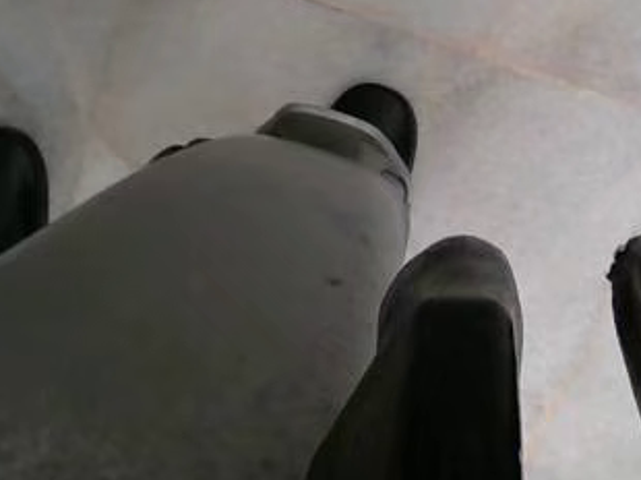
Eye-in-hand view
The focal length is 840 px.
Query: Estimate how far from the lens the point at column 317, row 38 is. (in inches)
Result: 24.2 inches
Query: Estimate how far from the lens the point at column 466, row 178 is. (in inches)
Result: 24.6 inches
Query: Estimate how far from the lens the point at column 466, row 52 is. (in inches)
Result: 23.7 inches
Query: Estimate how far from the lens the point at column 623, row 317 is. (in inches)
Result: 3.9 inches
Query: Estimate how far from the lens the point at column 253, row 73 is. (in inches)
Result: 24.8 inches
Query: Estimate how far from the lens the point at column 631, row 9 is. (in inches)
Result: 22.7 inches
